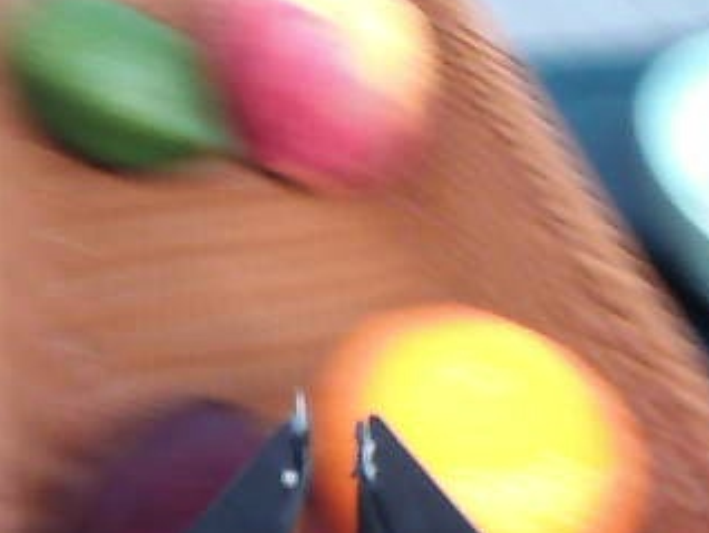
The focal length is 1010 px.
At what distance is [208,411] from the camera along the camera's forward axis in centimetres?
24.9

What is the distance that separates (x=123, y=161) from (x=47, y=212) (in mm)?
31

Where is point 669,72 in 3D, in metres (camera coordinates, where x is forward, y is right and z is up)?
(0.461, 0.144, 0.089)

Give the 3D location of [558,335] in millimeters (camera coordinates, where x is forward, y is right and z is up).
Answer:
(309, 62, -21)

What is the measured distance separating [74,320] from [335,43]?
0.12 m

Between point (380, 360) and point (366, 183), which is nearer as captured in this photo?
point (380, 360)

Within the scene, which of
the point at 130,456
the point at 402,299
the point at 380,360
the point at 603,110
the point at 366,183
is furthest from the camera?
the point at 603,110

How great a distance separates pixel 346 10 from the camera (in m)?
0.34

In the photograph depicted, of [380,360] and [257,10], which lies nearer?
[380,360]

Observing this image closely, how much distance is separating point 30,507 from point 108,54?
0.15 m

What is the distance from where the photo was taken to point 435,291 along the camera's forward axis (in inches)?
13.94

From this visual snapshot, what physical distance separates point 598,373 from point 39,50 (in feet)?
0.69

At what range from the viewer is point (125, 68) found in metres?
0.34

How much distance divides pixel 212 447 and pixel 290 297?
0.11 metres

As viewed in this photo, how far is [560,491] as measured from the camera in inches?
9.68

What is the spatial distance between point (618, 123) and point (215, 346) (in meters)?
0.21

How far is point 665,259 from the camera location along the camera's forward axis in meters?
0.39

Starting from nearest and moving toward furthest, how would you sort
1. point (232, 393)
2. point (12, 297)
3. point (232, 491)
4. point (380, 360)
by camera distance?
1. point (232, 491)
2. point (380, 360)
3. point (12, 297)
4. point (232, 393)

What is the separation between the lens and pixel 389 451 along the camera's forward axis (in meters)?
0.12

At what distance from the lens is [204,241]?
0.36m

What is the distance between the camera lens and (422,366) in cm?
26.1

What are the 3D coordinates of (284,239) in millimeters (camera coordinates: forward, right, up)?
(362, -25, 10)

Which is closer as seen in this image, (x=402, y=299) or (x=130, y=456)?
(x=130, y=456)
